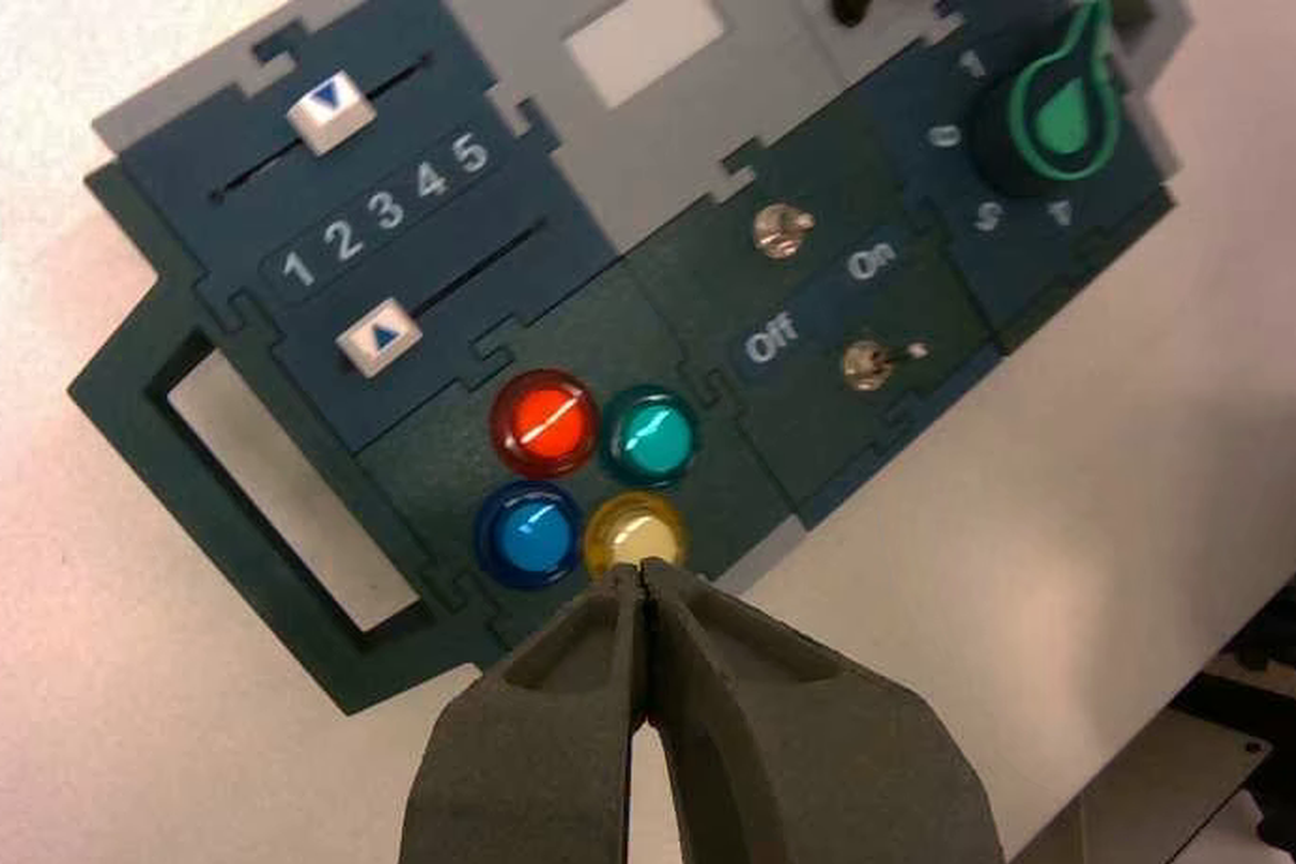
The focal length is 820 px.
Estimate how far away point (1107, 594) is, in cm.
41.3
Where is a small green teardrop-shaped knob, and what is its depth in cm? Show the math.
Location: (1043, 130)
Endpoints: (1026, 67), (1112, 156)
Apparent span = √((1112 - 1026)² + (156 - 67)²) = 124 px
Physical span ≈ 4.3 cm
Distance from the camera = focal length × physical span / apparent span = 820 × 4.3 / 124 = 28.4 cm
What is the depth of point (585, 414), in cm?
24.0
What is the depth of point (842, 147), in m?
0.27
